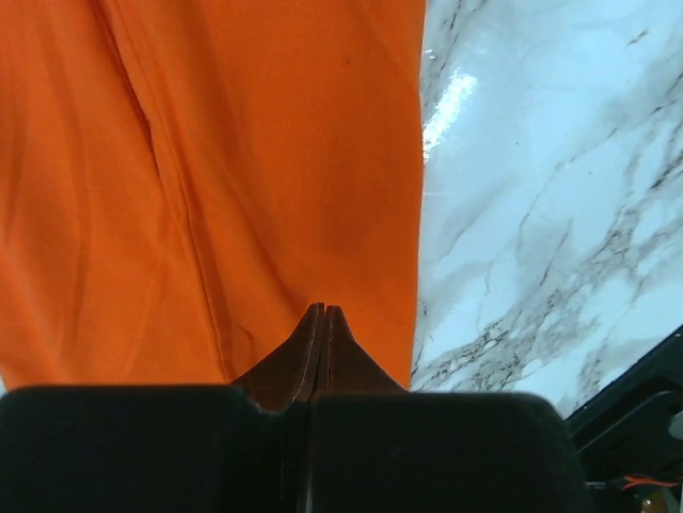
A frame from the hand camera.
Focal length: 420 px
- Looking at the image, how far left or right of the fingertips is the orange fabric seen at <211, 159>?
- Roughly 42 mm left.
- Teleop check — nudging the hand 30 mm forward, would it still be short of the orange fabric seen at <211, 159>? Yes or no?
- Yes
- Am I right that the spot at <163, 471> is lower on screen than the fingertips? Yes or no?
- Yes.
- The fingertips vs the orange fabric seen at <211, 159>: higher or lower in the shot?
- The fingertips are lower in the shot.
